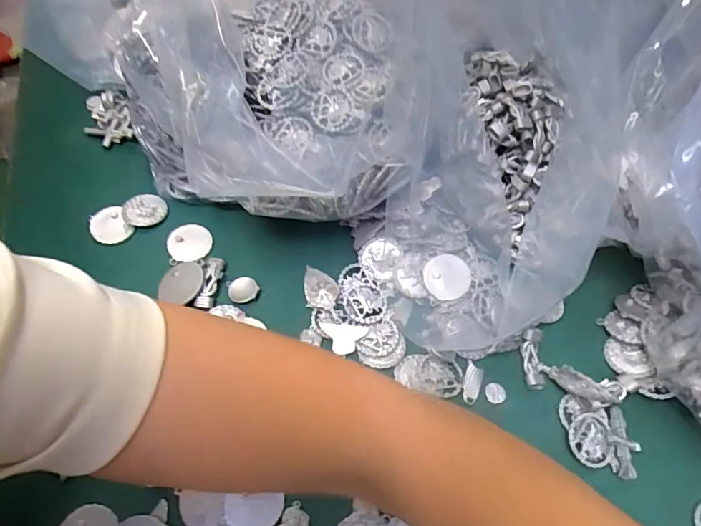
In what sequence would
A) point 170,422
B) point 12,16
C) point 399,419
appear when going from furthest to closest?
1. point 12,16
2. point 399,419
3. point 170,422

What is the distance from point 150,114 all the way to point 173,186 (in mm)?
65

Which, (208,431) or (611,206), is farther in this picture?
(611,206)

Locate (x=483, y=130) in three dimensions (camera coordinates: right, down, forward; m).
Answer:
(0.112, -0.111, 0.399)

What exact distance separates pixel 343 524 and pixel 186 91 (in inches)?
12.04

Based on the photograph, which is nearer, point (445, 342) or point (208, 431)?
point (208, 431)

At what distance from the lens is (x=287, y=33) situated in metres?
0.377

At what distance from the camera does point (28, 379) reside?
152mm

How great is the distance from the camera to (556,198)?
0.389 m

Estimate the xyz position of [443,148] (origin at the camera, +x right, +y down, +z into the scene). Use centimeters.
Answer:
(7.8, -9.6, 39.8)

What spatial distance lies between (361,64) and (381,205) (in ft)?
0.370

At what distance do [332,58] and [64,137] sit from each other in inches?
12.69

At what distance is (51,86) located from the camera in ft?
1.565

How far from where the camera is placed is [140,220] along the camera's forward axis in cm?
41.1

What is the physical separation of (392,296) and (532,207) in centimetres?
13.6

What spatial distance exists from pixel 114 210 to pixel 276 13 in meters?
0.217

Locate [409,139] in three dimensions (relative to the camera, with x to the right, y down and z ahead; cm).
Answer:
(4.7, -9.9, 38.0)

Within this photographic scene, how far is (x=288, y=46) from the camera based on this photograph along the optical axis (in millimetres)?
374

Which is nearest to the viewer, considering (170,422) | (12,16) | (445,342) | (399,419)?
(170,422)

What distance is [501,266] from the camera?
387 mm

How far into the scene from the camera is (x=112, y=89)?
1.558 feet

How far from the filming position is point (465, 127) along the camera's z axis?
15.66 inches

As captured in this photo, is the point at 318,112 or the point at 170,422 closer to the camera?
the point at 170,422
